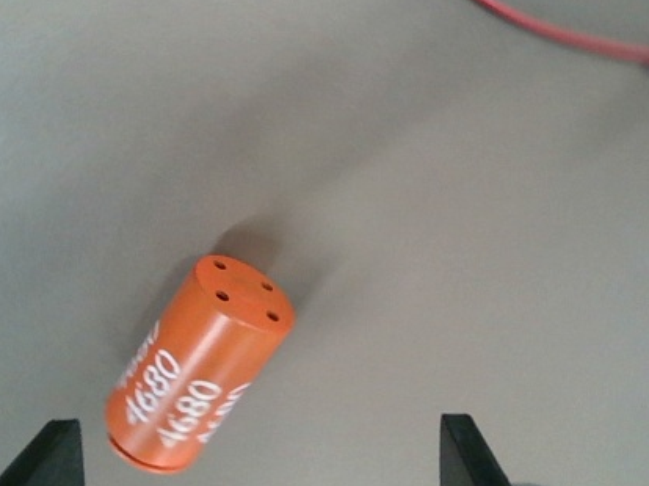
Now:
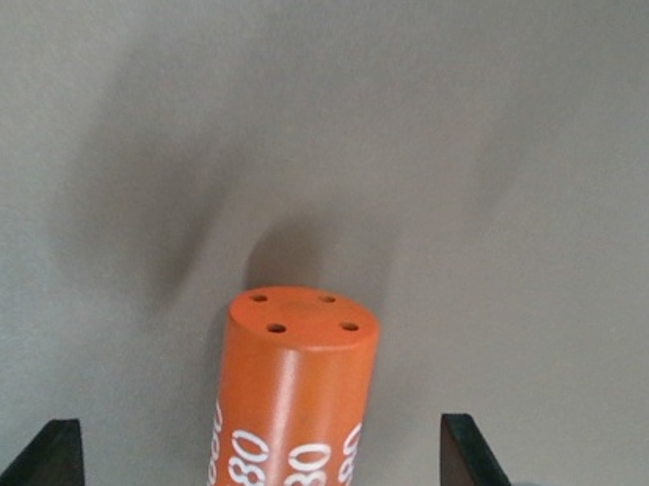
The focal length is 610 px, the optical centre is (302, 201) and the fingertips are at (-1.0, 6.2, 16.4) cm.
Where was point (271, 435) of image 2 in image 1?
[185, 364]
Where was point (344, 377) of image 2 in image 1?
[252, 349]
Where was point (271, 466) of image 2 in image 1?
[176, 384]
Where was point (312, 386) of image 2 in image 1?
[228, 346]
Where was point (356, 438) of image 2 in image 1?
[241, 391]
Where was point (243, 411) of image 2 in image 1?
[173, 339]
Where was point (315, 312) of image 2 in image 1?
[254, 294]
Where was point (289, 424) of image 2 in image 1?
[200, 363]
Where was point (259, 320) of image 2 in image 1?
[213, 283]
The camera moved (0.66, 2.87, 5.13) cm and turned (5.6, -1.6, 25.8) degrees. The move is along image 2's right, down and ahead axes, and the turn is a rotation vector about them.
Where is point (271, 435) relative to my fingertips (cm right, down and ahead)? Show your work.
In image 1: (185, 364)
Lens distortion: small
Corrected for the turn = (185, 364) rotated by (-5.6, 1.6, -25.8) degrees = (297, 460)
Shift in x = 297 − 271 = 26 px
Pixels from centre = 297 − 302 = -5 px
Depth = (focal length × move right − pixels from centre × move ahead) / shift = (610 × 0.66 − (-5) × 5.13) / 26 = (402.6 − (-25.65)) / 26 = 428.25 / 26 = 16.5 cm
Right of the camera = (x − centre x) × depth / focal length = (271 − 302) × 16.5 / 610 = -0.8 cm
Down from the camera = (y − centre y) × depth / focal length = (435 − 201) × 16.5 / 610 = 6.3 cm
Offset = (right, down, depth) − fingertips = (-0.8, 6.3, 16.5) − (-1.0, 6.2, 16.4) = (0.2, 0.1, 0.1) cm
Between the fingers? yes
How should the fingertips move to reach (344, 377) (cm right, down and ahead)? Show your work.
In image 1: (252, 349)
Lens distortion: small
Corrected for the turn = (252, 349) rotated by (-5.6, 1.6, -25.8) degrees = (352, 415)
Shift in y = 415 − 377 = 38 px
Pixels from centre = 415 − 201 = 214 px
Depth = (focal length × move down − pixels from centre × move ahead) / shift = (610 × 2.87 − 214 × 5.13) / 38 = (1750.7 − 1097.82) / 38 = 652.88 / 38 = 17.2 cm
Right of the camera = (x − centre x) × depth / focal length = (344 − 302) × 17.2 / 610 = 1.2 cm
Down from the camera = (y − centre y) × depth / focal length = (377 − 201) × 17.2 / 610 = 5.0 cm
Offset = (right, down, depth) − fingertips = (1.2, 5.0, 17.2) − (-1.0, 6.2, 16.4) = (2.2, -1.2, 0.8) cm
Between the fingers? maybe
